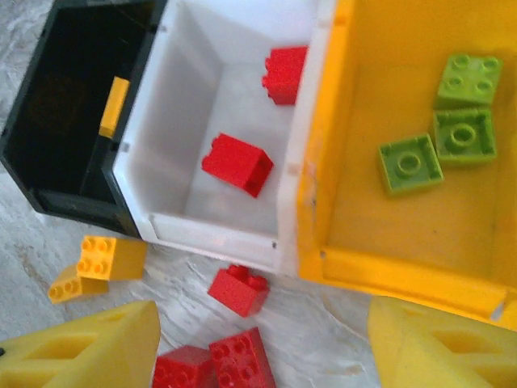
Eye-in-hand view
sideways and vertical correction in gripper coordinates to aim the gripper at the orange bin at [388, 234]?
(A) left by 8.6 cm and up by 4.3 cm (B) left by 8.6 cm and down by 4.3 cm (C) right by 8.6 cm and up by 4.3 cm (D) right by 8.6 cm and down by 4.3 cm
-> D
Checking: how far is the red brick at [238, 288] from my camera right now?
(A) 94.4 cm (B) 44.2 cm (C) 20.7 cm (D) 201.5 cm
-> C
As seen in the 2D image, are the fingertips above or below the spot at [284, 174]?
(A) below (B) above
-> A
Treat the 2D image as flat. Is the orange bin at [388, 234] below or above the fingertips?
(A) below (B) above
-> B
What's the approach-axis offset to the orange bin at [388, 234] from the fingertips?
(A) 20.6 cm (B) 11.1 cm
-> B
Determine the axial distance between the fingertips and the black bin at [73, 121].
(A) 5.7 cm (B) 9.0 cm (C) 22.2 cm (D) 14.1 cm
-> C
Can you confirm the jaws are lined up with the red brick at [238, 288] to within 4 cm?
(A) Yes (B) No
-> B
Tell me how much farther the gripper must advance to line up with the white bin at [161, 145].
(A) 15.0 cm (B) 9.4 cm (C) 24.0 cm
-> A
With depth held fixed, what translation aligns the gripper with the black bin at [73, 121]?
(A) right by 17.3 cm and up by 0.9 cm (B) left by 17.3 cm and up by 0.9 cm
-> B
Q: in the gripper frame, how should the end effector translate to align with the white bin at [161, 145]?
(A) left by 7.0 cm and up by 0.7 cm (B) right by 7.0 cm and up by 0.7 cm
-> A
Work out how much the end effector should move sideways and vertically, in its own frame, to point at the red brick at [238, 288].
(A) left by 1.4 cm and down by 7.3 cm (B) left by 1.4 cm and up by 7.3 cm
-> A
